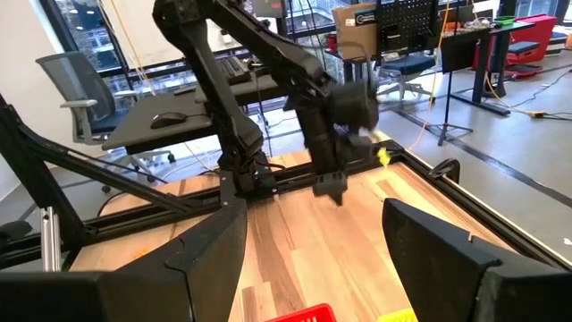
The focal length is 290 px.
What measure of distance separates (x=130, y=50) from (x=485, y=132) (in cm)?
331.1

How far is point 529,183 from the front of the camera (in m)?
1.836

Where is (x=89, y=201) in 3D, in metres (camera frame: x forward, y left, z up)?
(2.373, 1.669, -0.340)

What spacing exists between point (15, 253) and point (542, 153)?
9.323 feet

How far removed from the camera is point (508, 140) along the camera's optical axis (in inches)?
91.57

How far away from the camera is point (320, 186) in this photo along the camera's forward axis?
45.4 centimetres

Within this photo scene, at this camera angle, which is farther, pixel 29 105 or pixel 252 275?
pixel 29 105

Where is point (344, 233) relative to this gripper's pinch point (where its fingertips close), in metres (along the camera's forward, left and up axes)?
(0.405, -0.083, -0.110)

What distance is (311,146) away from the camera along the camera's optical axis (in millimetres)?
490

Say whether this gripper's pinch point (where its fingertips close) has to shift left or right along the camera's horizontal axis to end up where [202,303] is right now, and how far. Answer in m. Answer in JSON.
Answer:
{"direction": "left", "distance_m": 0.031}

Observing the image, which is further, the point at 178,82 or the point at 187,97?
the point at 178,82

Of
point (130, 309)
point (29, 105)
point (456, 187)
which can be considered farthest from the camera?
point (29, 105)

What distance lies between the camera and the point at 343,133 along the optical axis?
1.605ft

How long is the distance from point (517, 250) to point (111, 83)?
3551 millimetres

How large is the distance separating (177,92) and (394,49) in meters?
1.597

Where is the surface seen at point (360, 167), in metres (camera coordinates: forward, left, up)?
(0.682, -0.162, -0.017)

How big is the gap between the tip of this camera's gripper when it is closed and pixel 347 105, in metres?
0.350

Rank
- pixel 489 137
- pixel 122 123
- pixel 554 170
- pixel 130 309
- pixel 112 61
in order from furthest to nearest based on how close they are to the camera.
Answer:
pixel 112 61, pixel 489 137, pixel 554 170, pixel 122 123, pixel 130 309

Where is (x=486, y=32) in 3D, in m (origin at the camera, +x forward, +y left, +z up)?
(2.362, -1.605, 1.053)

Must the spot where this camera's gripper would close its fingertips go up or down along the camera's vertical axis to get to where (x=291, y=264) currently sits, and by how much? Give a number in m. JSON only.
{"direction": "down", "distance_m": 0.150}

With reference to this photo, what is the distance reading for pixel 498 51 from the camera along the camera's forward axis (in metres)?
2.953

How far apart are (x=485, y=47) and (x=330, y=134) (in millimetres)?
3012

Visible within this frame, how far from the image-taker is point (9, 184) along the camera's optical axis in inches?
110.62

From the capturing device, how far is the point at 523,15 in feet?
12.750

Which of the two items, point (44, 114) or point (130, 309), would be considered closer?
point (130, 309)

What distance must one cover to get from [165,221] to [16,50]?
122.60 inches

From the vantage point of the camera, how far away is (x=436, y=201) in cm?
54.6
